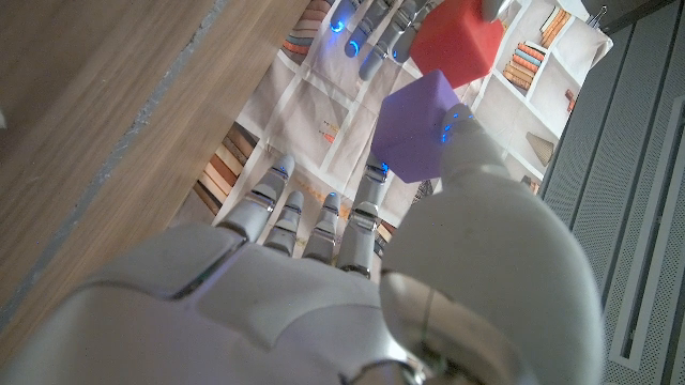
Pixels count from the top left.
the red block near column 458, row 40 distance to camera:
14.5 centimeters
the purple block near column 422, row 122 depth from viewpoint:
11.9 centimeters
the point at column 605, row 120 z distance from camera:
134.6 centimeters
the point at column 626, row 365/the point at column 351, row 131 farther from lens:
the point at column 626, row 365
